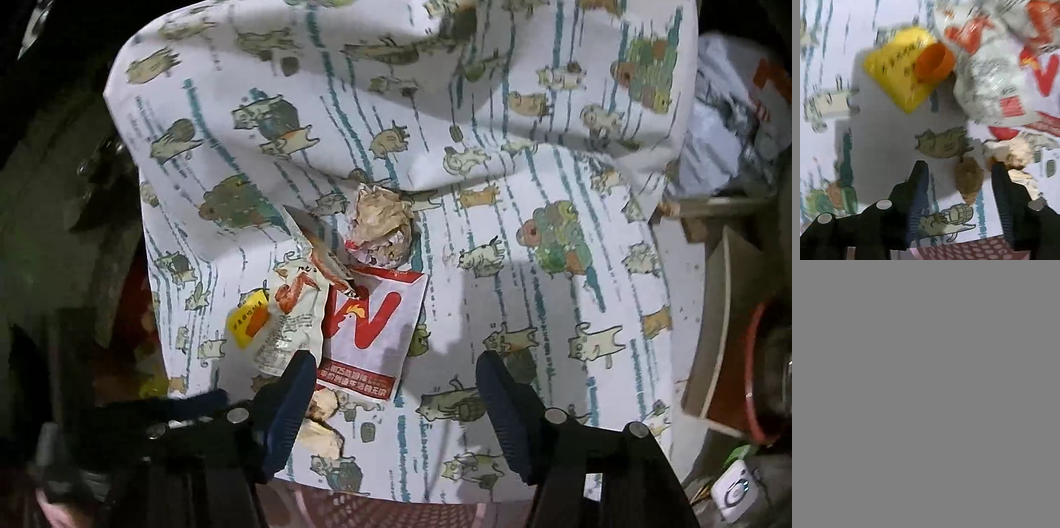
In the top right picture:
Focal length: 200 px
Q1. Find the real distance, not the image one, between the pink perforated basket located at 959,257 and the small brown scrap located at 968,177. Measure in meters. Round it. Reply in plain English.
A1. Straight-line distance, the pink perforated basket located at 959,257 to the small brown scrap located at 968,177: 0.27 m.

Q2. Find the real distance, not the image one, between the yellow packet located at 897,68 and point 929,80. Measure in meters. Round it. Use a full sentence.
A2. Taking depth into account, the yellow packet located at 897,68 and point 929,80 are 0.03 m apart.

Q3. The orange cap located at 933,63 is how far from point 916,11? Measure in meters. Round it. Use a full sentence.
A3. The distance from point 916,11 to the orange cap located at 933,63 is 0.07 m.

